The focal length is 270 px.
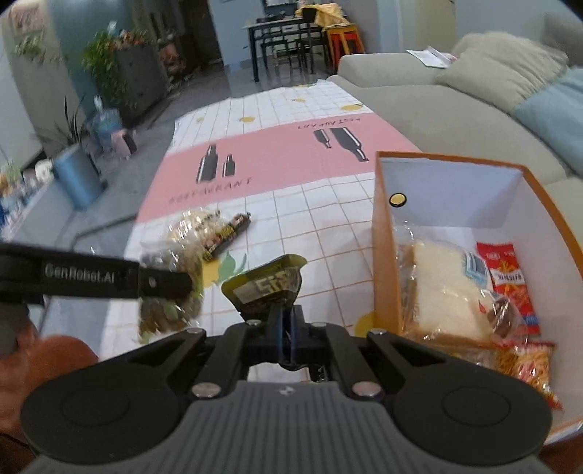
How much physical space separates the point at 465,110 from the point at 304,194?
1.986 ft

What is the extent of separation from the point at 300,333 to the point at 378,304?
6.85 inches

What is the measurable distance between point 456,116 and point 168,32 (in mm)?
5602

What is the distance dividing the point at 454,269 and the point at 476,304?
0.04 metres

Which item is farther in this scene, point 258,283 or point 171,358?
point 258,283

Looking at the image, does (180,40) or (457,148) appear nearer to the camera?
(457,148)

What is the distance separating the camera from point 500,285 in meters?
0.24

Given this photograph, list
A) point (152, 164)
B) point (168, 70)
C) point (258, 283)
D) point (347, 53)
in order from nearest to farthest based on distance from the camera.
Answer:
point (258, 283)
point (152, 164)
point (347, 53)
point (168, 70)

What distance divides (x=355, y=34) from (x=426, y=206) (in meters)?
2.75

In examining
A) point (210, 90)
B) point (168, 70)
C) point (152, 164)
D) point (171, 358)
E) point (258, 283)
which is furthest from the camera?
point (168, 70)

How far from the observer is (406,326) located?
0.21m

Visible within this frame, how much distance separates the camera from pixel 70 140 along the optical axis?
1.47 metres

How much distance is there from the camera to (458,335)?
191 millimetres

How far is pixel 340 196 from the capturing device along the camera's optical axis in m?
0.41

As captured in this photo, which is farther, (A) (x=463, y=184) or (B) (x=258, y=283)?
(A) (x=463, y=184)

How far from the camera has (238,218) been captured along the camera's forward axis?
379mm

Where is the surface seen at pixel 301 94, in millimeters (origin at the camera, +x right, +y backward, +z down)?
(44, -814, -514)

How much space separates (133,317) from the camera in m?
0.31

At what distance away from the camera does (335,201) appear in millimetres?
402

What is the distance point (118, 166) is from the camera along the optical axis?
175.7 cm

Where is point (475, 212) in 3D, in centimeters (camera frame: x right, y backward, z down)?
(24.3, -29.2, -4.6)

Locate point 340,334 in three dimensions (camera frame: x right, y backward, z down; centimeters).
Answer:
(1.8, -9.0, 3.0)

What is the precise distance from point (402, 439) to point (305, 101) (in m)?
0.86
